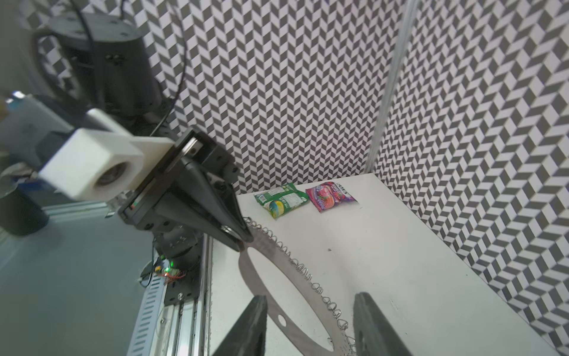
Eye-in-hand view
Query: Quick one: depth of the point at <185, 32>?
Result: 0.479 metres
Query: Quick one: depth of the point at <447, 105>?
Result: 0.556 metres
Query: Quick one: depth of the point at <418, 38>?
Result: 0.613 metres
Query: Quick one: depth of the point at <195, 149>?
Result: 0.190 metres
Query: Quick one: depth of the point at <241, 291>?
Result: 0.477 metres
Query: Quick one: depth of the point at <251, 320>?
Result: 0.075 metres
